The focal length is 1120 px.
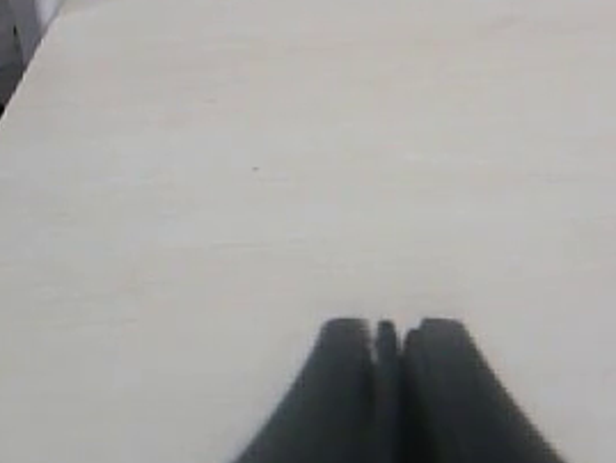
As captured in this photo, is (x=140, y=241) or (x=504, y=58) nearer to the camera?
(x=140, y=241)

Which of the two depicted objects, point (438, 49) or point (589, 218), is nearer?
point (589, 218)

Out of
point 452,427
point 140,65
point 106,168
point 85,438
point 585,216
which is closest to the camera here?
point 452,427

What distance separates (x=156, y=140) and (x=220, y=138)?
2.9 centimetres

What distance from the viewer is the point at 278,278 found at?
16.69 inches

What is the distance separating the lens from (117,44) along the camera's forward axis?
1.939ft

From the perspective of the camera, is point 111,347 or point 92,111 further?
point 92,111

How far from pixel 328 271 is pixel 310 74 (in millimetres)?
150

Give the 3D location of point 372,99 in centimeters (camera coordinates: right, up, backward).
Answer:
(2.9, 6.1, -51.6)

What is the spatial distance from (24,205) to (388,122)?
0.158 meters

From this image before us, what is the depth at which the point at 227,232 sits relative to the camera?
45.1cm

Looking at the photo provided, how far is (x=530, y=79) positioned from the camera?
51.2cm

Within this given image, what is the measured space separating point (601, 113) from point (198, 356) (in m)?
0.208

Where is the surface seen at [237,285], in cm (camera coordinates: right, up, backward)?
(-2.6, -2.0, -42.5)

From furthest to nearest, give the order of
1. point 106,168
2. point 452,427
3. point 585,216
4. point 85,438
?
point 106,168, point 585,216, point 85,438, point 452,427

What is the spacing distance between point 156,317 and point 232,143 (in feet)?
0.367

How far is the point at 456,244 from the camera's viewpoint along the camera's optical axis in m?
0.424

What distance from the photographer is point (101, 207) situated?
18.79 inches

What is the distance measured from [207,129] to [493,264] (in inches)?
6.47

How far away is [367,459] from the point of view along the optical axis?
0.086 metres

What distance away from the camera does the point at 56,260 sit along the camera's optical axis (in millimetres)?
452

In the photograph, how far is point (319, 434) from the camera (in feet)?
0.292

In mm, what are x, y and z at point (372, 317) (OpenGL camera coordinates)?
(23, -30, -399)
